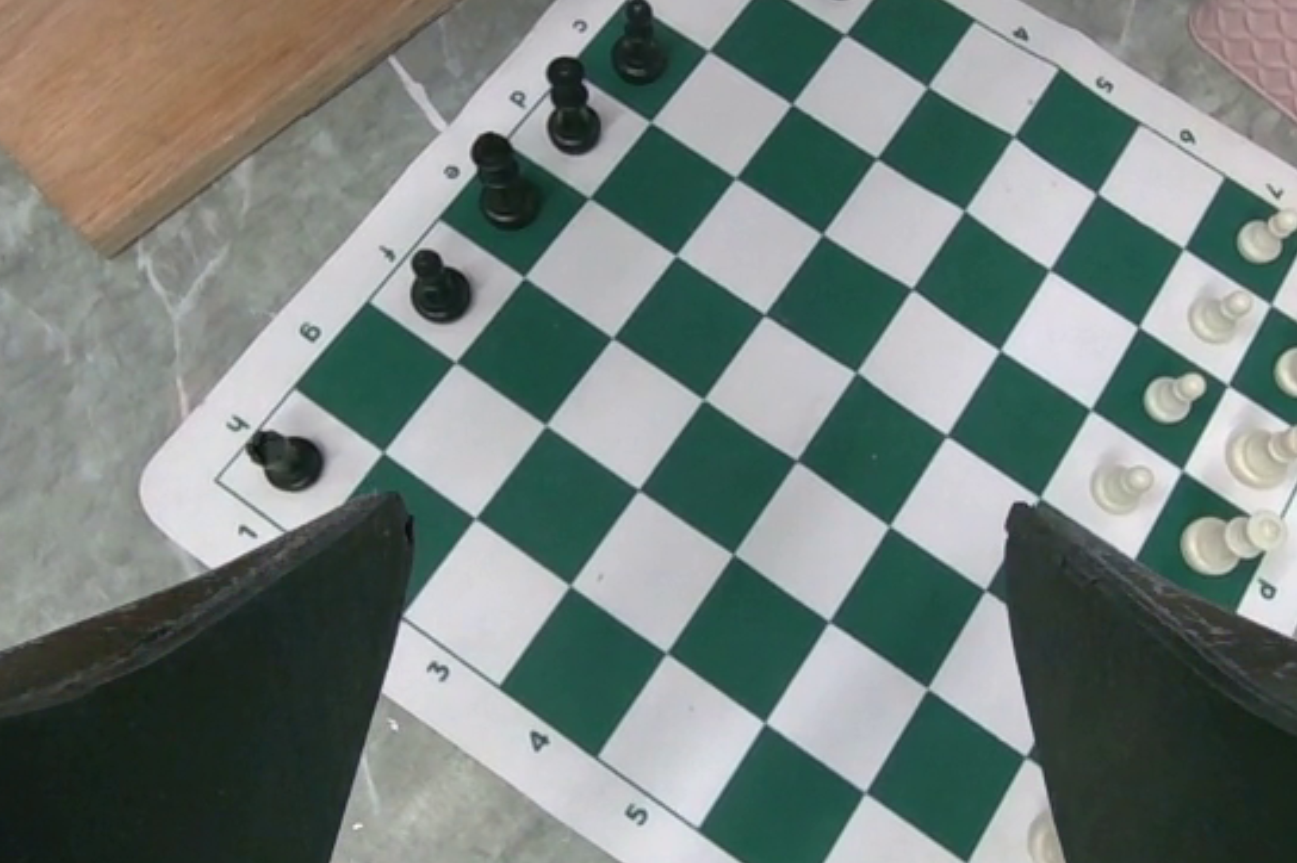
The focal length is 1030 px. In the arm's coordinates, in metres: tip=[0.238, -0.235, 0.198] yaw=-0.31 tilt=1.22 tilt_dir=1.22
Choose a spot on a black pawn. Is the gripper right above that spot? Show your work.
Black pawn: pixel (289, 456)
Where the gripper would land: (668, 650)
Error right in the picture ≈ -0.117 m
Error up in the picture ≈ 0.054 m
Picture right, in the arm's axes = (cos(yaw), sin(yaw)) = (cos(-0.31), sin(-0.31)) = (0.952, -0.305)
Picture up, in the arm's axes = (-sin(yaw), cos(yaw)) = (0.305, 0.952)
Move = error right · picture right + error up · picture up = -0.117 · (0.952, -0.305) + 0.054 · (0.305, 0.952) = (-0.095, 0.087) m
Goal = tip + move = (0.238, -0.235) + (-0.095, 0.087) = (0.143, -0.148) m
Length of the move = √((-0.095)² + 0.087²) = 0.129 m
Lined up (within 0.02 m)? 0.129 ≥ 0.02, so no
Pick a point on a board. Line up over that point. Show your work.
Board: pixel (821, 327)
Where the gripper would land: (668, 650)
Error right in the picture ≈ 0.048 m
Error up in the picture ≈ 0.108 m
Picture right, in the arm's axes = (cos(yaw), sin(yaw)) = (cos(-0.31), sin(-0.31)) = (0.952, -0.305)
Picture up, in the arm's axes = (-sin(yaw), cos(yaw)) = (0.305, 0.952)
Move = error right · picture right + error up · picture up = 0.048 · (0.952, -0.305) + 0.108 · (0.305, 0.952) = (0.079, 0.088) m
Goal = tip + move = (0.238, -0.235) + (0.079, 0.088) = (0.317, -0.147) m
Length of the move = √(0.079² + 0.088²) = 0.118 m
Lined up to begin with (within 0.02 m)? 0.118 ≥ 0.02, so no
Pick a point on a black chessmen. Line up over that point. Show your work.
Black chessmen: pixel (575, 122)
Where the gripper would land: (668, 650)
Error right in the picture ≈ -0.038 m
Error up in the picture ≈ 0.175 m
Picture right, in the arm's axes = (cos(yaw), sin(yaw)) = (cos(-0.31), sin(-0.31)) = (0.952, -0.305)
Picture up, in the arm's axes = (-sin(yaw), cos(yaw)) = (0.305, 0.952)
Move = error right · picture right + error up · picture up = -0.038 · (0.952, -0.305) + 0.175 · (0.305, 0.952) = (0.017, 0.178) m
Goal = tip + move = (0.238, -0.235) + (0.017, 0.178) = (0.255, -0.057) m
Length of the move = √(0.017² + 0.178²) = 0.179 m
Lined up to begin with (within 0.02 m)? 0.179 ≥ 0.02, so no
